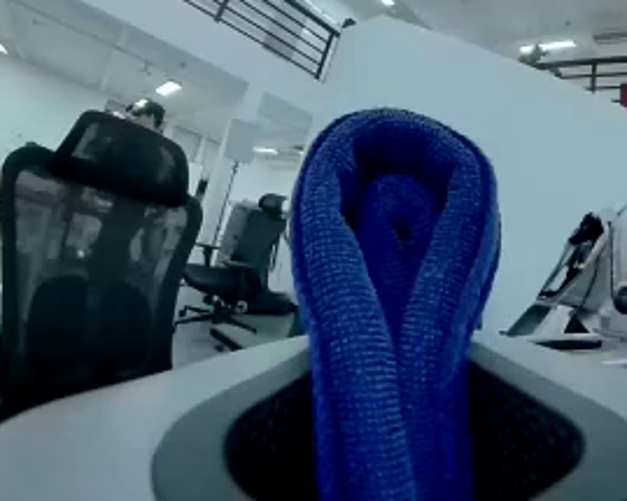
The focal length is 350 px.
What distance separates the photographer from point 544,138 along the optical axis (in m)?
2.02

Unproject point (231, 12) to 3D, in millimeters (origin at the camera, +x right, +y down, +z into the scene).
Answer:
(-1065, -2661, 3503)

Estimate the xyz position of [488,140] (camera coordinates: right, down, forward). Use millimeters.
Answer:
(1327, -809, 2365)

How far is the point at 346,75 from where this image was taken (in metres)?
3.90

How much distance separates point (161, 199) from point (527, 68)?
2660 millimetres

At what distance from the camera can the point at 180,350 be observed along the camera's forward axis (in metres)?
2.45

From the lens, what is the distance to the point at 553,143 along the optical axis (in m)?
1.96

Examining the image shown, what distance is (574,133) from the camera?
184.3 cm

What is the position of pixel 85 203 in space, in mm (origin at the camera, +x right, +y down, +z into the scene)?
(-555, -89, 813)

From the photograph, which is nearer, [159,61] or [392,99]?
[392,99]

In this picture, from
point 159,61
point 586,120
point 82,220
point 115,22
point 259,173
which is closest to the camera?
point 82,220

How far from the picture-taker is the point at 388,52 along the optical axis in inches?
132.68

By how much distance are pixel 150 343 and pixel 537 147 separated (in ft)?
8.06

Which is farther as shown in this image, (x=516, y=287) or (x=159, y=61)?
(x=159, y=61)

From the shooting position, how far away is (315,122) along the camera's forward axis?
419.9cm

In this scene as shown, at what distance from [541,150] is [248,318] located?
291.9 cm

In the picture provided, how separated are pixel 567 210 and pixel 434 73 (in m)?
1.82

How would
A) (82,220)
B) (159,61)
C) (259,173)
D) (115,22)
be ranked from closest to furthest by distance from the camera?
(82,220)
(115,22)
(159,61)
(259,173)

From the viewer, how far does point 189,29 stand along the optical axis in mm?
3307

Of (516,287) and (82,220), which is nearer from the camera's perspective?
(82,220)

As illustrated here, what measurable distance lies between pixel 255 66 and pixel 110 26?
65.80 inches

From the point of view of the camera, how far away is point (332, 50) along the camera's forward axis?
4.34 meters

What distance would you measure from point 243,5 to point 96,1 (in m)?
1.66
